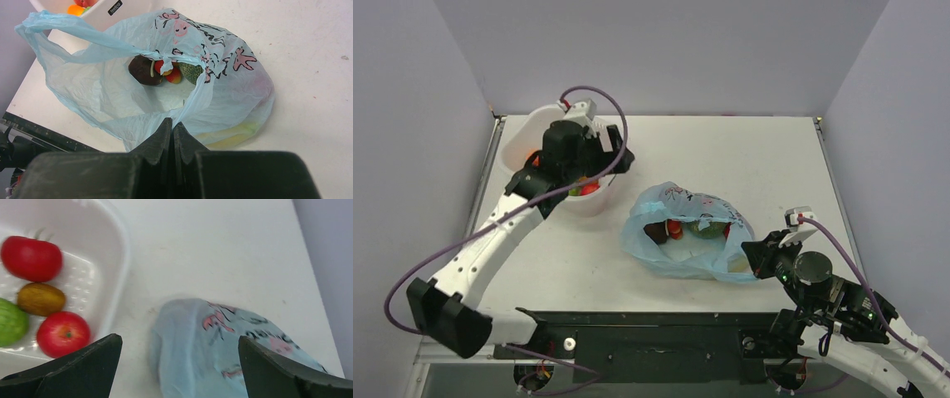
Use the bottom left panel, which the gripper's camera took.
(1) fingertips to the glossy red tomato-shaped fruit near 31,258, forward component along the gripper's pointing direction only (centimetres)? Return JSON.
Solution: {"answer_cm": 17.0}
(2) How far should the hand move laterally to line up with the glossy red tomato-shaped fruit near 31,258 (centimetres)? Return JSON. Use signs: + is right.
Solution: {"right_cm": -22.4}
(3) which way to nudge the arm for the red apple near 63,333, left or right
Return JSON.
Solution: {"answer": "left"}
(4) What side-to-side motion aligns the claw with the tub near 121,256 (centimetres)? Return JSON. Count right as positive.
Solution: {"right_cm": -8.8}
